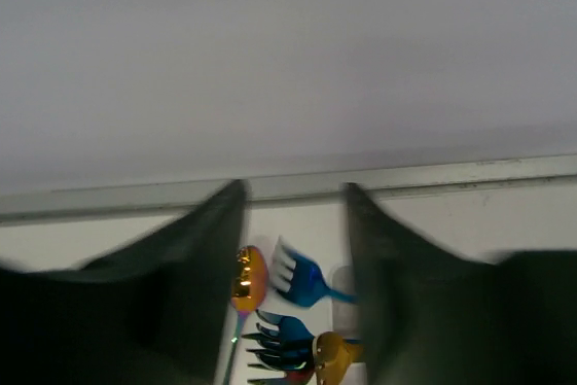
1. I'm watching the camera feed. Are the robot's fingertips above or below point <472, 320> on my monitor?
above
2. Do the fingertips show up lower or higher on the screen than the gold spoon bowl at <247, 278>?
higher
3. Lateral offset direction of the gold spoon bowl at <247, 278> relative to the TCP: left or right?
left
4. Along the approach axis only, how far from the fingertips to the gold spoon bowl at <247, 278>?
0.037 m
